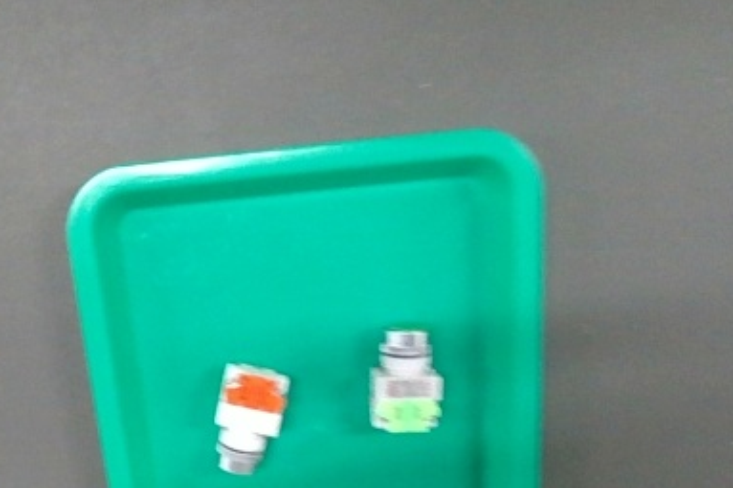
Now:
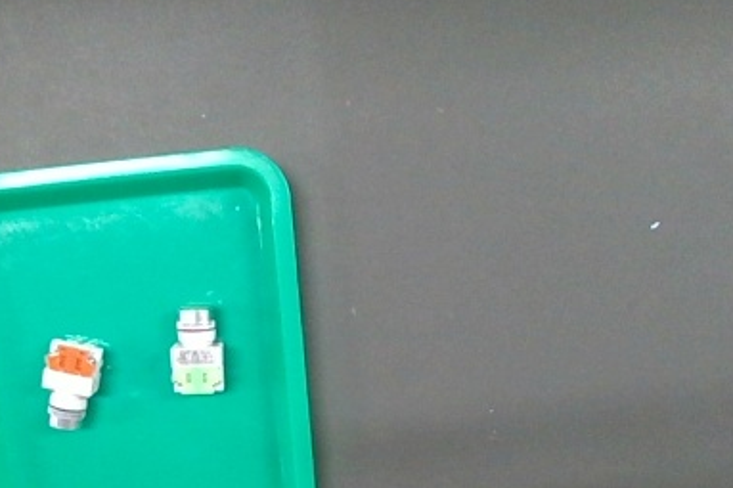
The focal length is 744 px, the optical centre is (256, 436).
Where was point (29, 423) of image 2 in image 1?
[189, 463]
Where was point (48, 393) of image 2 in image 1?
[219, 430]
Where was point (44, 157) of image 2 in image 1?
[221, 138]
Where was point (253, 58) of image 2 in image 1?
[494, 11]
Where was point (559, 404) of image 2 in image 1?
out of view
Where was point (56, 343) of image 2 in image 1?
[233, 371]
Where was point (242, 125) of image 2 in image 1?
[473, 98]
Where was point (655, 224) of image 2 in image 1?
out of view
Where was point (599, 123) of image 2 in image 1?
out of view
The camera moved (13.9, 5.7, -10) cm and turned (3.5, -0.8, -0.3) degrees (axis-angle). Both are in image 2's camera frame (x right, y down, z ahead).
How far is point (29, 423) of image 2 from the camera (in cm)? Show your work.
Match in image 1: (189, 463)
Lens distortion: small
Without the rotation = (189, 463) rotated by (-3.5, 0.8, 0.3) degrees = (199, 508)
Disparity in x = 199 - 29 = 170 px
Pixels from centre = 199 - 256 = -57 px
Depth = (focal length * move right - pixels from centre * move ahead) / disparity = (744 * 13.9 - (-57) * (-10)) / 170 = (10341.6 - 570) / 170 = 9771.6 / 170 = 57.5 cm
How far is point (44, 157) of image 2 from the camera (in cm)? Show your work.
Match in image 1: (221, 138)
Lens distortion: small
Without the rotation = (221, 138) rotated by (-3.5, 0.8, 0.3) degrees = (233, 190)
Disparity in x = 233 - 44 = 189 px
Pixels from centre = 233 - 256 = -23 px
Depth = (focal length * move right - pixels from centre * move ahead) / disparity = (744 * 13.9 - (-23) * (-10)) / 189 = (10341.6 - 230) / 189 = 10111.6 / 189 = 53.5 cm
